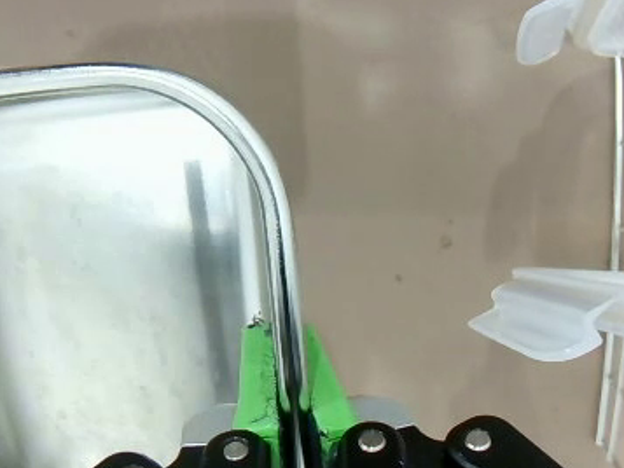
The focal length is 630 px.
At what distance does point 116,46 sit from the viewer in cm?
27.7

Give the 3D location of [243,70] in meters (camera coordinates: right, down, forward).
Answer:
(-0.030, -0.071, 0.268)

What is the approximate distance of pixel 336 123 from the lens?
0.265 m

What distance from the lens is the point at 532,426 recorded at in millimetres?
274

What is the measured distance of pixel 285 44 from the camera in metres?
0.262

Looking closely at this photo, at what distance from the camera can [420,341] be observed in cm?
27.6

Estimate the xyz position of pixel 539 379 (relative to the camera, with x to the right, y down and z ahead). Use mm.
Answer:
(102, 66, 269)

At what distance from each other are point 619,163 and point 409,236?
0.095 metres

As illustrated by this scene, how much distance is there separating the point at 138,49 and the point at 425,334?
18.2cm

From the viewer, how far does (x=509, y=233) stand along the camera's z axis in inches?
10.22

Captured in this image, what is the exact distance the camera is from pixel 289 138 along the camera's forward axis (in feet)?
0.884

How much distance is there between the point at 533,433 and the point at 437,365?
58mm

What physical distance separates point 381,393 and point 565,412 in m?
0.086

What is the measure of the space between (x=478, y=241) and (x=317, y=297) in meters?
0.075

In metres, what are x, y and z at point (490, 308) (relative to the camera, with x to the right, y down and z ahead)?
(0.077, 0.032, 0.267)

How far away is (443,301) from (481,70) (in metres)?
0.100

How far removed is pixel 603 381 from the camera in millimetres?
263

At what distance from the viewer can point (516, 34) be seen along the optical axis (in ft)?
0.797
